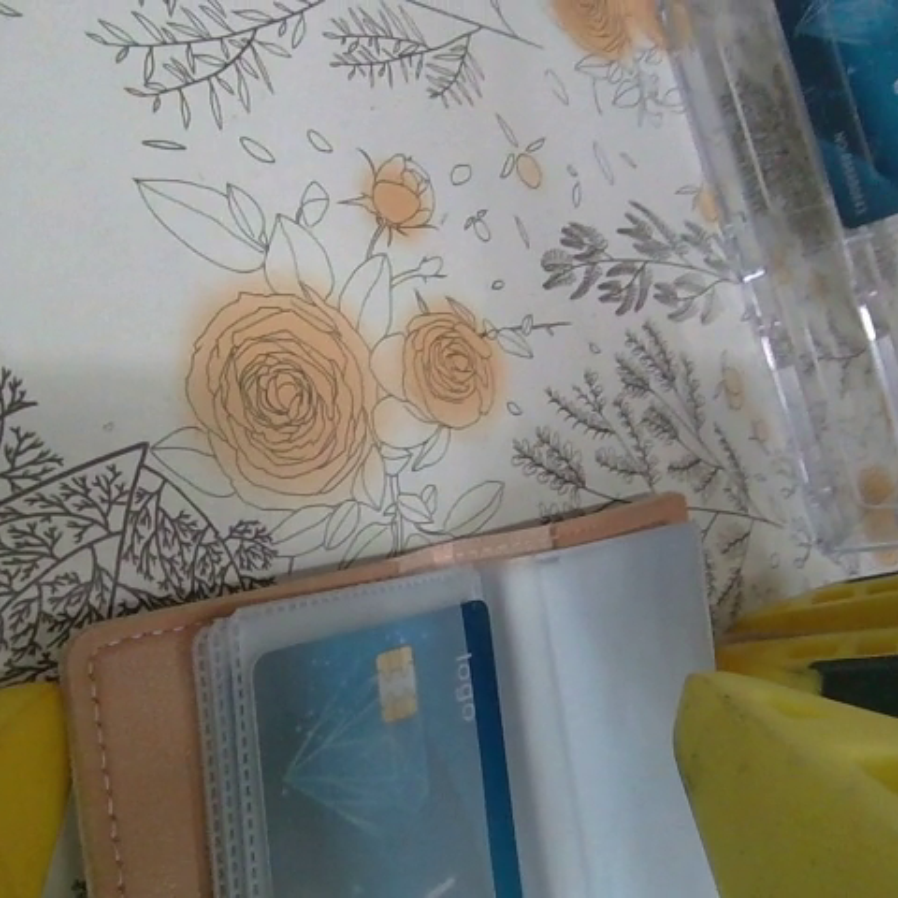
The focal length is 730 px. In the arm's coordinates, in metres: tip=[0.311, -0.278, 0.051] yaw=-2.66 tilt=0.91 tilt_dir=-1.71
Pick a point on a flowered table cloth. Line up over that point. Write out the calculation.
Flowered table cloth: pixel (161, 300)
Where the gripper would land: (309, 707)
Offset right in the image ≈ -0.019 m
Offset up in the image ≈ 0.067 m
Image right, in the arm's axes = (cos(yaw), sin(yaw)) = (cos(-2.66), sin(-2.66)) = (-0.886, -0.463)
Image up, in the arm's axes = (-sin(yaw), cos(yaw)) = (0.463, -0.886)
Move = offset right × image right + offset up × image up = -0.019 × (-0.886, -0.463) + 0.067 × (0.463, -0.886) = (0.048, -0.051) m
Goal = tip + move = (0.311, -0.278) + (0.048, -0.051) = (0.359, -0.329) m
Distance to move = √(0.048² + (-0.051)²) = 0.070 m
Lined up to begin with (within 0.02 m)? 0.070 ≥ 0.02, so no
